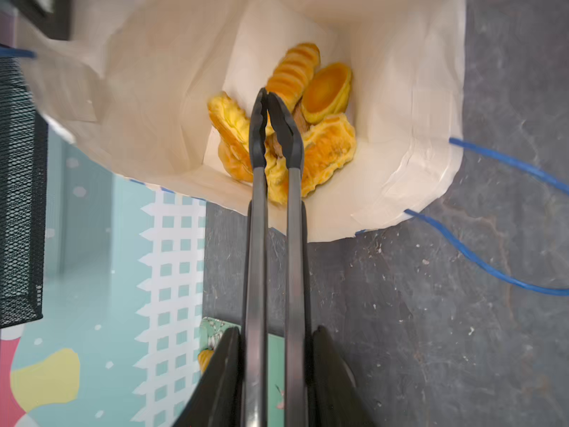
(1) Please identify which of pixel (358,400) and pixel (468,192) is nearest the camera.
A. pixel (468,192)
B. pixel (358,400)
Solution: B
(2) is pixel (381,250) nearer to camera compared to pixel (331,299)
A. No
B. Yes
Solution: B
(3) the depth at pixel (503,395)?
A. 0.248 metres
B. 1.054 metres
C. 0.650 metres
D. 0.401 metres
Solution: A
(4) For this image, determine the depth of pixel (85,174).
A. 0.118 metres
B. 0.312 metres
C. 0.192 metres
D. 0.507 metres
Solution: D
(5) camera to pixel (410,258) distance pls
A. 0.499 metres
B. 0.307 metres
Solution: B
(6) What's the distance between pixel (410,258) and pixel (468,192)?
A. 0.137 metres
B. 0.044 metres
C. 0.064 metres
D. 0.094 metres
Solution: D
